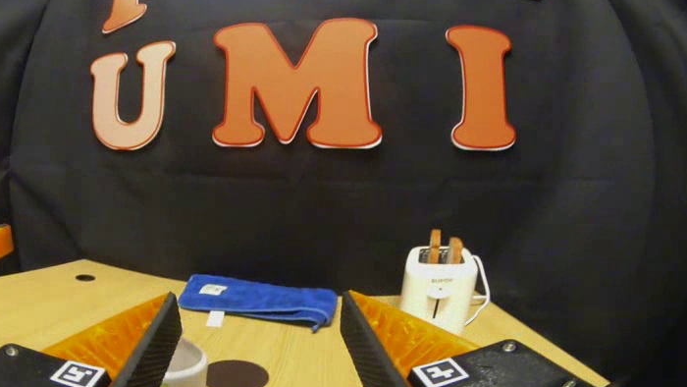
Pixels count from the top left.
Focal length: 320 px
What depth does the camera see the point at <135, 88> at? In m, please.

0.579 metres

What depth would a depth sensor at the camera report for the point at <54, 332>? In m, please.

0.293 metres

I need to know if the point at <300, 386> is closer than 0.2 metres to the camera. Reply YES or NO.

NO

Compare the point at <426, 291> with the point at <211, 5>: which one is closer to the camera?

the point at <426, 291>

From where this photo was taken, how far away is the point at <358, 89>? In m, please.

0.586 metres

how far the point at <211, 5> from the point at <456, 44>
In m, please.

0.581 metres

